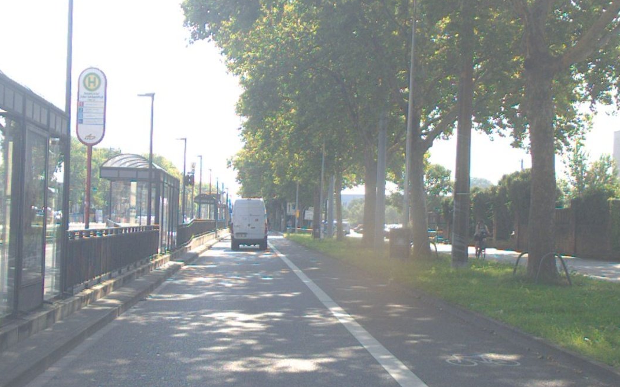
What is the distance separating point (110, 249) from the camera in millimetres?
18248

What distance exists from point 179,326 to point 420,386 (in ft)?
17.7

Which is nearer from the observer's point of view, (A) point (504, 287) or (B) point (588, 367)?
(B) point (588, 367)

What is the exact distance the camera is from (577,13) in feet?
87.3

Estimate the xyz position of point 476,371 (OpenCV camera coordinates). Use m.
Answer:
(1.66, 1.70, 9.52)

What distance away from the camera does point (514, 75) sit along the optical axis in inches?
1557

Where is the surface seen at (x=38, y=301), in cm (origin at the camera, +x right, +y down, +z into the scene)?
(-343, 131, 1189)

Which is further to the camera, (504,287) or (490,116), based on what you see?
(490,116)

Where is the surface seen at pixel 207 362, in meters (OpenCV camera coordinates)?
(-1.07, 1.69, 9.90)

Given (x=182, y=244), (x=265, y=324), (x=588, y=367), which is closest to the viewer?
(x=588, y=367)

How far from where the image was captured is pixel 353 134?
5790 cm

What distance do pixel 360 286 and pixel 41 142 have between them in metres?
10.9

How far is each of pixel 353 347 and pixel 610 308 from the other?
5.68 metres

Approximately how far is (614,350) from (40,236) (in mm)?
6994

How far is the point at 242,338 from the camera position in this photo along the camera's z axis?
1197 cm

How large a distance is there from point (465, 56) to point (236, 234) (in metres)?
24.0

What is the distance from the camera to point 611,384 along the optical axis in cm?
893

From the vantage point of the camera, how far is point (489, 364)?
10.1m

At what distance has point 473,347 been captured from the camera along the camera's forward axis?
37.7 ft

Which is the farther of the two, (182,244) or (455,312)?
(182,244)

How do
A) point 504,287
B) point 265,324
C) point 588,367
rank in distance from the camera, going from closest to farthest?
point 588,367, point 265,324, point 504,287

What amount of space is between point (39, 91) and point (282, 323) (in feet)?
15.5

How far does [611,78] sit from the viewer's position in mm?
31734
